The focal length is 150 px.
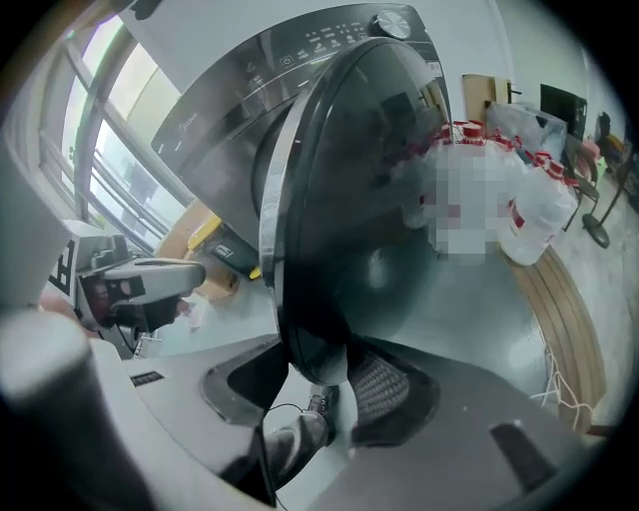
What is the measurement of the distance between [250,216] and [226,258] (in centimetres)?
80.2

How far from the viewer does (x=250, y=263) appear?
1069 mm

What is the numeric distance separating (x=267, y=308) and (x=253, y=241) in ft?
2.299

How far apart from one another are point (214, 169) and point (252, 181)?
0.266ft

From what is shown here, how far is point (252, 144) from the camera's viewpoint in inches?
8.24

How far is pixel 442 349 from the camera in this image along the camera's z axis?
44.3 centimetres

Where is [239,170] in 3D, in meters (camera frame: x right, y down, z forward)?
(-0.153, -0.165, 0.239)

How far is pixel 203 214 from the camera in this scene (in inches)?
41.28

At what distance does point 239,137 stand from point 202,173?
109 mm

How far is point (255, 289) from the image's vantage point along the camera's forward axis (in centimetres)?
107.3

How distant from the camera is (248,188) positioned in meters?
0.267

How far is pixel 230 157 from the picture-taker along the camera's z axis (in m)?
0.219

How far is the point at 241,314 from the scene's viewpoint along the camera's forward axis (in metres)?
1.006

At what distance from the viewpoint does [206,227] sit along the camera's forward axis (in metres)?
0.718

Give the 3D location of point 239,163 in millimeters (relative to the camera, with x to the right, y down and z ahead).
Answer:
(-150, -174, 230)

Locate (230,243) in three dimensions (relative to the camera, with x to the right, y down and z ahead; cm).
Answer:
(-56.3, -9.3, 85.3)
